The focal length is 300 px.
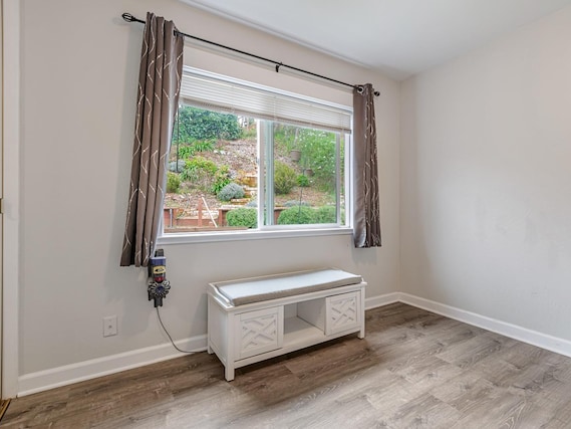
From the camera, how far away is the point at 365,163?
9.65ft

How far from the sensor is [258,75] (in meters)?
2.45

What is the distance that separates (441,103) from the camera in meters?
2.97

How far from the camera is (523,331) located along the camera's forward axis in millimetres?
2356

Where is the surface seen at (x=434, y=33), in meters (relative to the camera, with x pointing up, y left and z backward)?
(1.50, -1.24, -2.46)

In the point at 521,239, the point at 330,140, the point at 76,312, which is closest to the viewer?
the point at 76,312

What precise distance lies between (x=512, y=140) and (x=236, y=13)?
2422 millimetres

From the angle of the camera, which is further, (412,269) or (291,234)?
(412,269)

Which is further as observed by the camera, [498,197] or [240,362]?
[498,197]

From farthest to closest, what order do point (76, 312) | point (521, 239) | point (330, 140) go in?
point (330, 140), point (521, 239), point (76, 312)

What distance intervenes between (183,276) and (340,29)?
2.31m

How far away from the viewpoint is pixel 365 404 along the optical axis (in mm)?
1633

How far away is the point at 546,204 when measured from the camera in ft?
7.28

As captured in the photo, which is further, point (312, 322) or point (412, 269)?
point (412, 269)

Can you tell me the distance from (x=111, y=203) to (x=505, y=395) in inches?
104

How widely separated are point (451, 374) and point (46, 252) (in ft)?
8.54

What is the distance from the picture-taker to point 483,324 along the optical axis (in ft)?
8.60

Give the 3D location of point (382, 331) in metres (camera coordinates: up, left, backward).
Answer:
(-1.01, -0.85, -2.59)

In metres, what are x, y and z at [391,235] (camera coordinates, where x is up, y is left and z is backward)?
(-0.24, -1.21, -3.37)

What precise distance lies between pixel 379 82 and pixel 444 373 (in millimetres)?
2792

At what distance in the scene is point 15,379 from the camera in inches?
69.1

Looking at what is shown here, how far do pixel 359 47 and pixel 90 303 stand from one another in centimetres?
292

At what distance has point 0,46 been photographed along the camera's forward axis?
169cm
